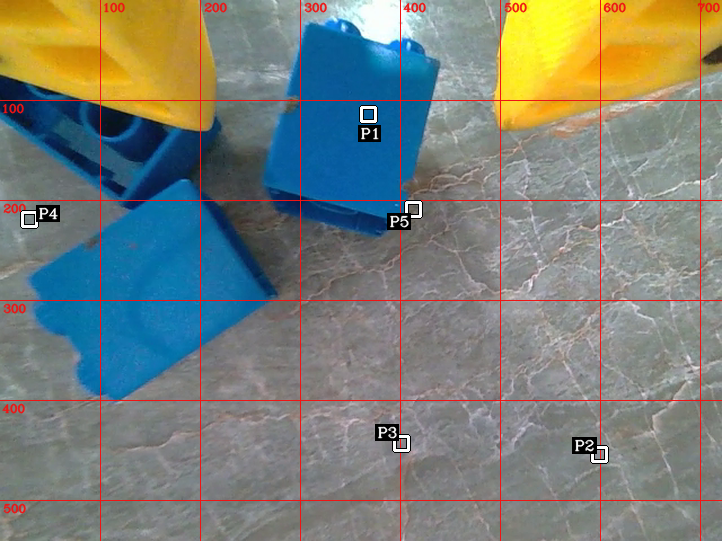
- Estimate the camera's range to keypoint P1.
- 0.097m
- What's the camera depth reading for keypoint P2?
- 0.133m
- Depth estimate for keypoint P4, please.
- 0.119m
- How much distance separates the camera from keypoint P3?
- 0.127m
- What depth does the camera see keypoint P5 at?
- 0.129m
